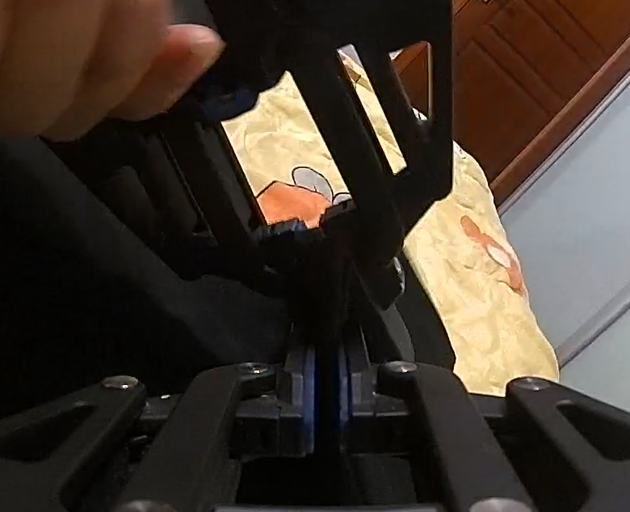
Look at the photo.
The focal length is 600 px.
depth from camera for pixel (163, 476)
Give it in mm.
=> 67
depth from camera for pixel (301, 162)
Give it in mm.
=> 336
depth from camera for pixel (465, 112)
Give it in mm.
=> 2504
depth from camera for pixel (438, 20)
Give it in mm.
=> 111
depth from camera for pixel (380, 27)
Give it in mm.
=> 115
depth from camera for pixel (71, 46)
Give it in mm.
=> 91
